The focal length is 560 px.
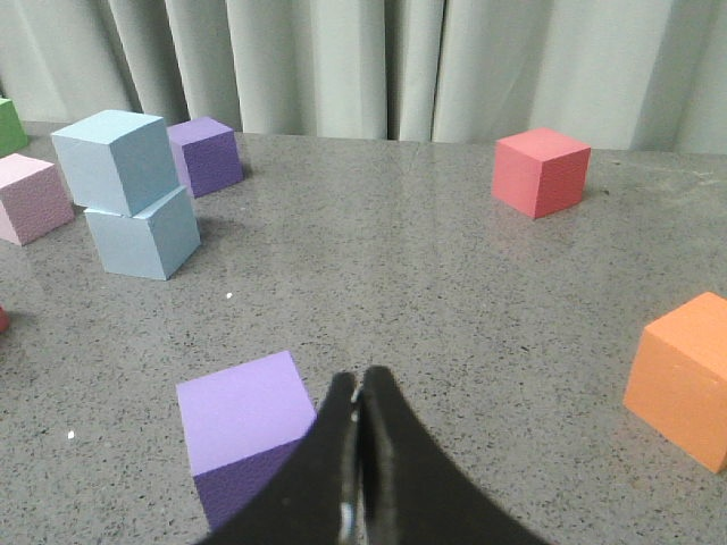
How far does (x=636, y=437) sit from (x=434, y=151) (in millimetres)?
426

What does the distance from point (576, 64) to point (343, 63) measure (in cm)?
26.8

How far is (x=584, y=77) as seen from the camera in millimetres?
641

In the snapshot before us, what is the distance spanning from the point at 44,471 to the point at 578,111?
62.9 cm

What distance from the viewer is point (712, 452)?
0.986ft

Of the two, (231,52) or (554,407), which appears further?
(231,52)

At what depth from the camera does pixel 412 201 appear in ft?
1.881

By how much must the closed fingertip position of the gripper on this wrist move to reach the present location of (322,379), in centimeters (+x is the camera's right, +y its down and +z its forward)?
(-2.8, 4.9, 25.7)

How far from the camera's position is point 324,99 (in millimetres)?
719

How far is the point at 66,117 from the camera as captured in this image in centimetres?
80.9

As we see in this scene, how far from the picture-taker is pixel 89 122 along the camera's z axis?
0.448m

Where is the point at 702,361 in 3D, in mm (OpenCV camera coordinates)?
(175, 52, 289)

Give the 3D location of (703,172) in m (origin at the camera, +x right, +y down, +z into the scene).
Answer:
(0.365, -0.093, 0.600)

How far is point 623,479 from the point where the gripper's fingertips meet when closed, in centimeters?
24.8

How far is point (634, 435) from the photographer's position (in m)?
0.327

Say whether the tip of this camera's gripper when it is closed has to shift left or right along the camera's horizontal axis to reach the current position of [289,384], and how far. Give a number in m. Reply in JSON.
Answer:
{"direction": "left", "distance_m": 0.040}

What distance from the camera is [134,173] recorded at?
43.7 centimetres

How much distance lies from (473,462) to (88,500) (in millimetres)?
213

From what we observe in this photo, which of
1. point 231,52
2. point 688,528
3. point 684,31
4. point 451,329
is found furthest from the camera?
point 231,52

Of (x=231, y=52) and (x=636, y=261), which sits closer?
(x=636, y=261)

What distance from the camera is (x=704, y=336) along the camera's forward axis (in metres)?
0.303

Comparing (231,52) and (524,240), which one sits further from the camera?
(231,52)

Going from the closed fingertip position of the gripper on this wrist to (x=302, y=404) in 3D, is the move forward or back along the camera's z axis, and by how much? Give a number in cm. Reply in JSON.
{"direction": "forward", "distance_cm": 16.1}

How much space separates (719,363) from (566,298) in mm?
151

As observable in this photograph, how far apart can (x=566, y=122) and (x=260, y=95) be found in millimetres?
382

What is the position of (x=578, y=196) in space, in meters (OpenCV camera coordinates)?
(0.213, -0.061, 0.549)

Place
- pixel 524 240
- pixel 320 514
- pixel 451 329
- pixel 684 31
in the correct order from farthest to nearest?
pixel 684 31, pixel 524 240, pixel 451 329, pixel 320 514
